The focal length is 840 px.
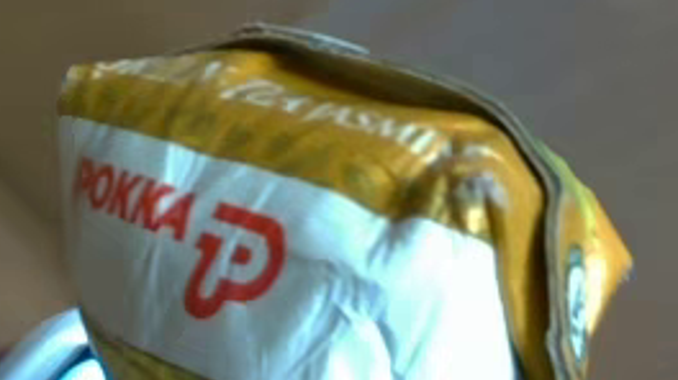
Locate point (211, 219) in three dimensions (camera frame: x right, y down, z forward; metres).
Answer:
(-0.011, 0.003, 0.073)

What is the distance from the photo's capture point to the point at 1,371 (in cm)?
19.6

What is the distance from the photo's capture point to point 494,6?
0.697ft

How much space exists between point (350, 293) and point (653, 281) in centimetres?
18.8

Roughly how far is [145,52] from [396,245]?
0.206 meters

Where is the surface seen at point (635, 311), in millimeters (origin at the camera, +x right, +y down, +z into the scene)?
(82, 35, 244)

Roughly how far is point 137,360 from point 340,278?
0.80 inches

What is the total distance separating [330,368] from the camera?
6.8 cm

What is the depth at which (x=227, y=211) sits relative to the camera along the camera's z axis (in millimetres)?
73

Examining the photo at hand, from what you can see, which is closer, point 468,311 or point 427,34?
point 468,311

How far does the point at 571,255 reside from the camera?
0.075 meters

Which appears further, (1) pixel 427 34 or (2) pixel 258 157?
(1) pixel 427 34

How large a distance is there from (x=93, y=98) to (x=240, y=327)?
1.20 inches

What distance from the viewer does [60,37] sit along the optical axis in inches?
10.54

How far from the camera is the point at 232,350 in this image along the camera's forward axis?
0.070 metres

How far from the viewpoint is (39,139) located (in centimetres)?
29.4

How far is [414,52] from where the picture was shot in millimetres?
227

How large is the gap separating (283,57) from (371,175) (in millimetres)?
23

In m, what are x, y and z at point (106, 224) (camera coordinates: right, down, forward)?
(-0.022, 0.003, 0.078)
